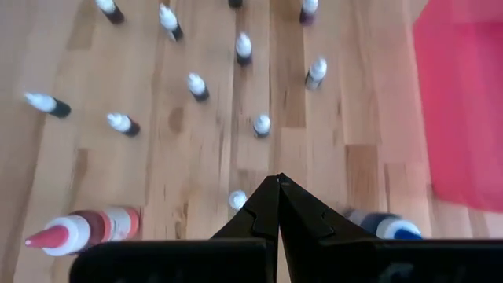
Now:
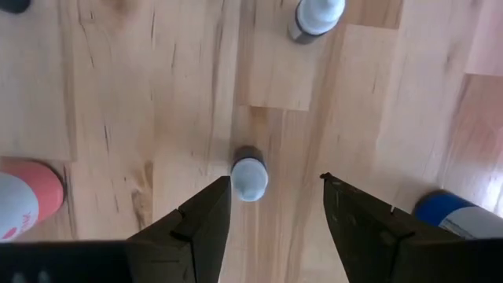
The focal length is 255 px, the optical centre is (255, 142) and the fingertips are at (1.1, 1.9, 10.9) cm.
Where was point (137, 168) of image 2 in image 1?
[179, 207]
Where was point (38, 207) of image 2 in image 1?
[130, 228]
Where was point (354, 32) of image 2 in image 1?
[284, 130]
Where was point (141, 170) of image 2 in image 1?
[181, 208]
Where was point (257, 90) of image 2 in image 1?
[241, 161]
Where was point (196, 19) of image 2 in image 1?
[211, 132]
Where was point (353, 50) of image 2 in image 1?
[286, 139]
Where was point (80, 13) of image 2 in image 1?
[159, 134]
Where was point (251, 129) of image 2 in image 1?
[239, 181]
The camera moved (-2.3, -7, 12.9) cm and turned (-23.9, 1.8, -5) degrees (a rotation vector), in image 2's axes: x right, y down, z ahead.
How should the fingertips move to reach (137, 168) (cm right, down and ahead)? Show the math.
In image 1: (179, 207)
Lens distortion: small
With the camera's turn undone = (179, 207) rotated by (23.9, -1.8, 5) degrees = (170, 92)
Shift in y = 92 - 168 = -76 px
Pixels from centre = 92 - 142 = -50 px
Depth = (focal length · move down - pixels from centre · move ahead) / shift = (255 · (-7) - (-50) · 12.9) / (-76) = (-1785 - (-645)) / (-76) = -1140 / (-76) = 15.0 cm
Right of the camera = (x - centre x) · depth / focal length = (137 - 255) · 15.0 / 255 = -6.9 cm
Down from the camera = (y - centre y) · depth / focal length = (168 - 142) · 15.0 / 255 = 1.5 cm
Offset = (right, down, depth) - fingertips = (-6.9, 1.5, 15.0) - (1.1, 1.9, 10.9) = (-8.0, -0.4, 4.1) cm
Would the fingertips close on that exact spot? no
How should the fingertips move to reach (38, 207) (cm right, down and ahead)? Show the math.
In image 1: (130, 228)
Lens distortion: small
With the camera's turn undone = (130, 228) rotated by (23.9, -1.8, 5) degrees = (123, 108)
Shift in y = 108 - 207 = -99 px
Pixels from centre = 108 - 142 = -34 px
Depth = (focal length · move down - pixels from centre · move ahead) / shift = (255 · (-7) - (-34) · 12.9) / (-99) = (-1785 - (-438.6)) / (-99) = -1346.4 / (-99) = 13.6 cm
Right of the camera = (x - centre x) · depth / focal length = (38 - 255) · 13.6 / 255 = -11.6 cm
Down from the camera = (y - centre y) · depth / focal length = (207 - 142) · 13.6 / 255 = 3.5 cm
Offset = (right, down, depth) - fingertips = (-11.6, 3.5, 13.6) - (1.1, 1.9, 10.9) = (-12.7, 1.6, 2.7) cm
Would the fingertips close on that exact spot? no
